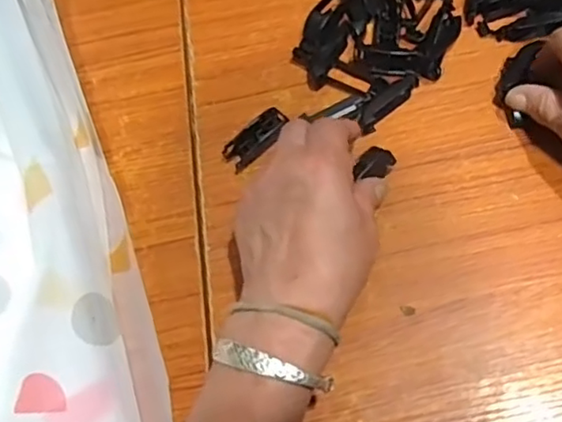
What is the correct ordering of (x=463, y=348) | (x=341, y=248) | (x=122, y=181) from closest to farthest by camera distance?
(x=341, y=248) → (x=463, y=348) → (x=122, y=181)

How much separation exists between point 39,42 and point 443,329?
35.9cm

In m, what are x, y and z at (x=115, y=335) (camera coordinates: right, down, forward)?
(-0.097, 0.073, 0.375)

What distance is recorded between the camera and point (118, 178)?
43.2 centimetres

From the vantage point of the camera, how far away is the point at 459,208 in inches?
15.04

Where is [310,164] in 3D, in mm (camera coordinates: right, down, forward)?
(16, -25, 319)

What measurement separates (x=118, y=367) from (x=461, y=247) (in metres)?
0.22

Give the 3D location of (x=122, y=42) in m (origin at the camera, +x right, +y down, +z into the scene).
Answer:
(-0.121, -0.131, 0.479)

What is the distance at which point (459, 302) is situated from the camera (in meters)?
0.36

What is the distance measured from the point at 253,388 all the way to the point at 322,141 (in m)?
0.14

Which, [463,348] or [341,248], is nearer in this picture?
[341,248]

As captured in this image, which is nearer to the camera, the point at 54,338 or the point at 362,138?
the point at 54,338

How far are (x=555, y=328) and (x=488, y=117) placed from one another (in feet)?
0.49

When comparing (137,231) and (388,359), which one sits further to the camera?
(137,231)

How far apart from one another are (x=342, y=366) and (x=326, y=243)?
0.09 meters

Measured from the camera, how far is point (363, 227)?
329 millimetres

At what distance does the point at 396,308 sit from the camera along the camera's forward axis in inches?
14.42

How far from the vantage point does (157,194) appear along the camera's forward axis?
0.42 meters

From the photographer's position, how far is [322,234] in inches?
12.14

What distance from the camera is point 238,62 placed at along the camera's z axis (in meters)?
0.45

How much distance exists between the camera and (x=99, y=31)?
19.12 inches

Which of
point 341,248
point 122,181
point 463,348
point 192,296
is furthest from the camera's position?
point 122,181

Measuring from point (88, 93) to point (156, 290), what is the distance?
164 millimetres
